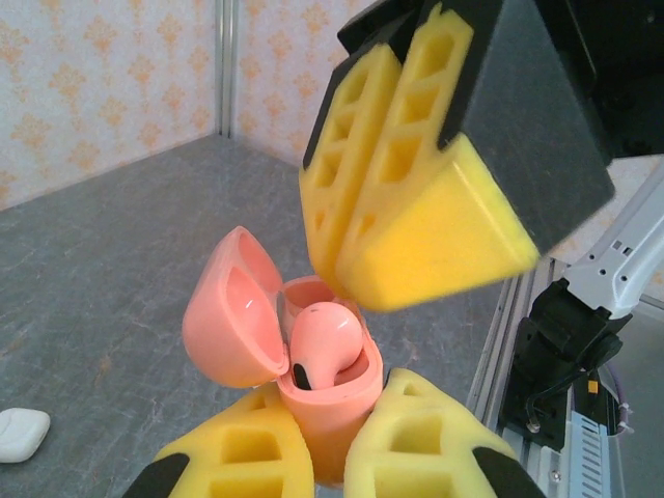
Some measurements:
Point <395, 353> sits 51.7 centimeters from the camera.
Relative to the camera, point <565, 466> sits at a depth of 43.3 centimeters.
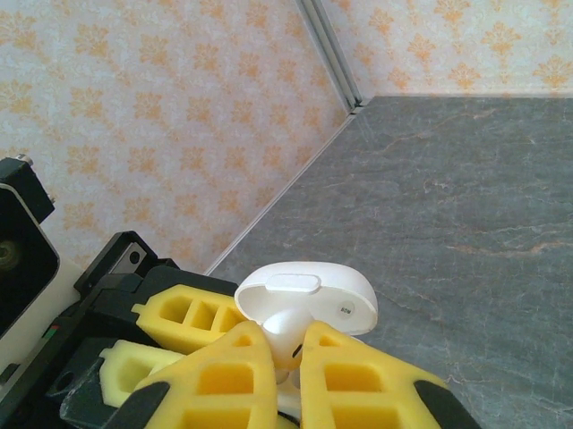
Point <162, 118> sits 63.4 centimeters from the camera.
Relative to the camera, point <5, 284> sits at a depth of 10.2 centimeters.
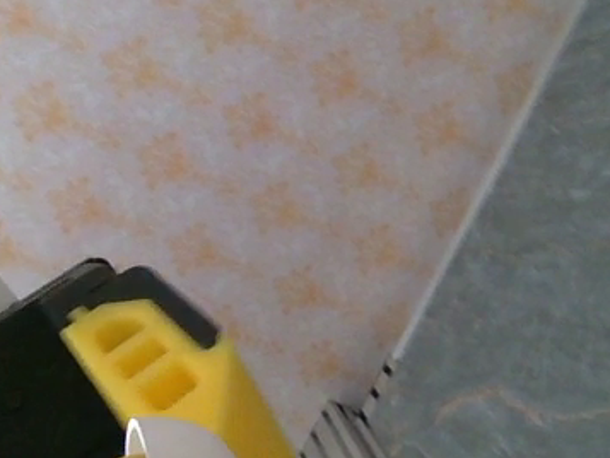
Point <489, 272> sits 60.2 centimeters from the camera.
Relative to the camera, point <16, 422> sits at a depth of 15.7 centimeters.
